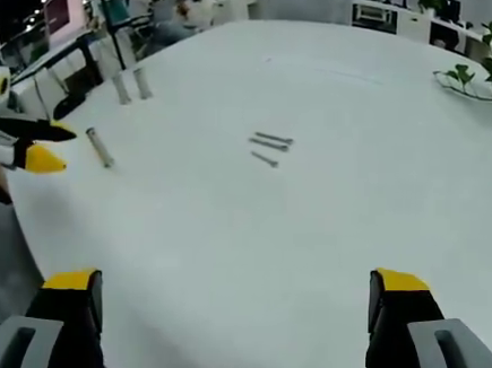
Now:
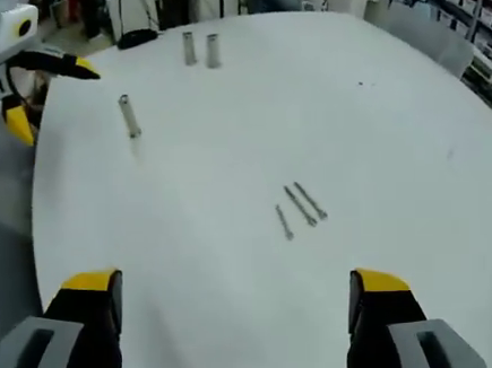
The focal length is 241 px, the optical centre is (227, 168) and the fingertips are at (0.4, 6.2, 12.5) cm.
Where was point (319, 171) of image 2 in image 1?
[270, 119]
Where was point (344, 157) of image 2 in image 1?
[283, 105]
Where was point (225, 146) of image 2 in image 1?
[187, 137]
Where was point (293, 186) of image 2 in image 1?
[256, 135]
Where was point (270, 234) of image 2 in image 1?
[257, 169]
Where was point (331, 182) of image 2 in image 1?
[283, 122]
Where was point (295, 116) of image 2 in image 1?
[231, 98]
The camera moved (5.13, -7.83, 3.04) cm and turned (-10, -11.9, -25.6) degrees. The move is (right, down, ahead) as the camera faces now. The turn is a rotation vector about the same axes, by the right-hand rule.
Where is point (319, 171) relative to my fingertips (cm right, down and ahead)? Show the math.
In image 1: (270, 119)
Lens distortion: small
With the camera's turn undone = (270, 119) rotated by (10, 11.9, 25.6) degrees = (356, 108)
Shift in y = 108 - 171 = -63 px
Pixels from centre = 108 - 168 = -60 px
Depth = (focal length · move down - pixels from centre · move ahead) / shift = (241 · (-7.83) - (-60) · 3.04) / (-63) = (-1887.03 - (-182.4)) / (-63) = -1704.63 / (-63) = 27.1 cm
Right of the camera ≈ 10.9 cm
Down from the camera ≈ 0.3 cm
From the fingertips = (right, down, depth) - fingertips = (10.9, 0.3, 27.1) - (0.4, 6.2, 12.5) = (10.5, -5.9, 14.6) cm
Between the fingers? no
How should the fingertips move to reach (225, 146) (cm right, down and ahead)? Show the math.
In image 1: (187, 137)
Lens distortion: small
With the camera's turn undone = (187, 137) rotated by (10, 11.9, 25.6) degrees = (263, 91)
Shift in y = 91 - 146 = -55 px
Pixels from centre = 91 - 168 = -77 px
Depth = (focal length · move down - pixels from centre · move ahead) / shift = (241 · (-7.83) - (-77) · 3.04) / (-55) = (-1887.03 - (-234.08)) / (-55) = -1652.95 / (-55) = 30.1 cm
Right of the camera = (x - centre x) · depth / focal length = (225 - 227) · 30.1 / 241 = -0.2 cm
Down from the camera = (y - centre y) · depth / focal length = (146 - 168) · 30.1 / 241 = -2.7 cm
From the fingertips = (right, down, depth) - fingertips = (-0.2, -2.7, 30.1) - (0.4, 6.2, 12.5) = (-0.6, -8.9, 17.6) cm
Between the fingers? no
